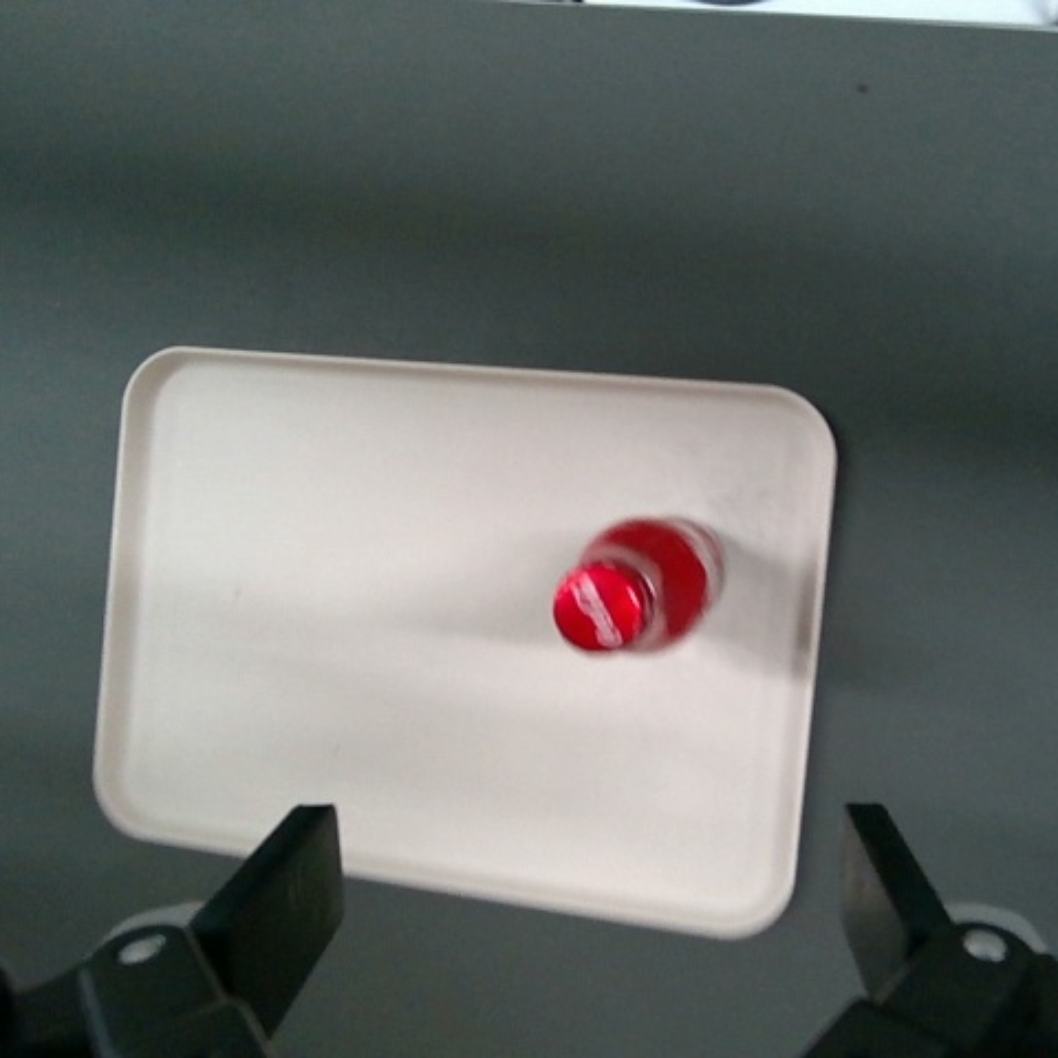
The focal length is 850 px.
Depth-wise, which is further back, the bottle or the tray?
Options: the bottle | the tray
the tray
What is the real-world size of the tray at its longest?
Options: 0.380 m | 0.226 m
0.380 m
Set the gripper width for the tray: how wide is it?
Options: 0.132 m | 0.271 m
0.271 m
